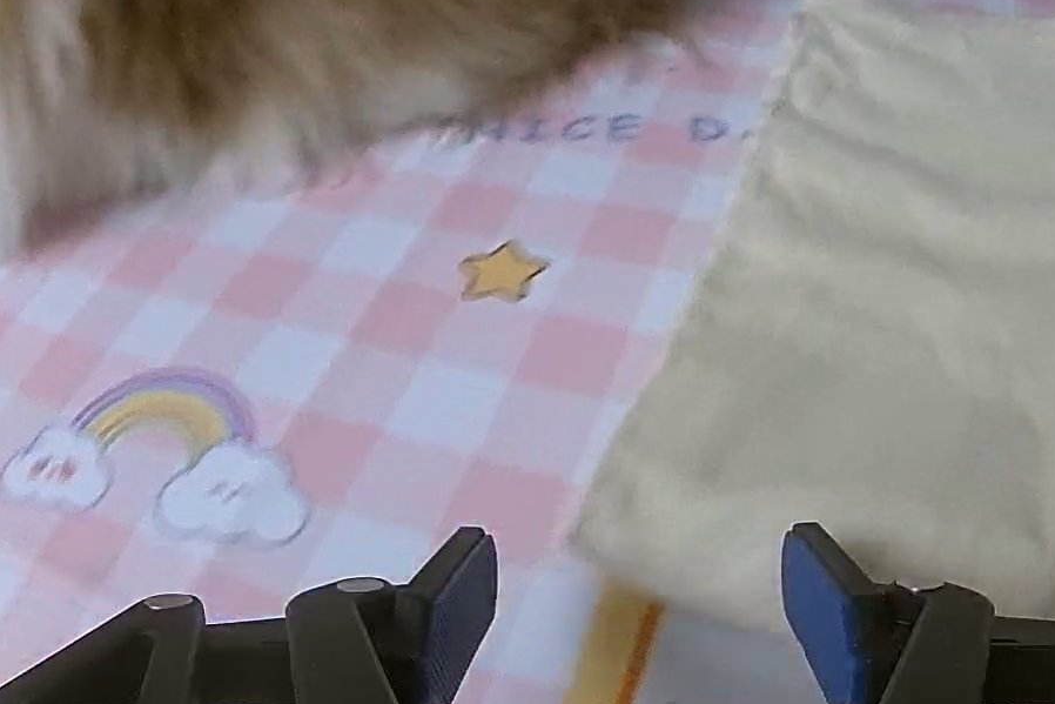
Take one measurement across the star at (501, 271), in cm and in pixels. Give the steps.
True size ≈ 2.6 cm
Opposite edges: (458, 269), (541, 273)
Size in pixels = √((541 − 458)² + (273 − 269)²) = 83 px
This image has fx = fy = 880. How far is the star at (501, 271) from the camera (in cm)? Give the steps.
Distance = focal length × true size / size in pixels = 880 × 2.6 / 83 = 27.6 cm
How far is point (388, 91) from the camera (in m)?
0.307
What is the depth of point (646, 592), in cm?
18.9
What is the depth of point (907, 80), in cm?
33.1
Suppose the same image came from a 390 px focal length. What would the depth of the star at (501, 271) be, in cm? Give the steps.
Distance = focal length × true size / size in pixels = 390 × 2.6 / 83 = 12.2 cm
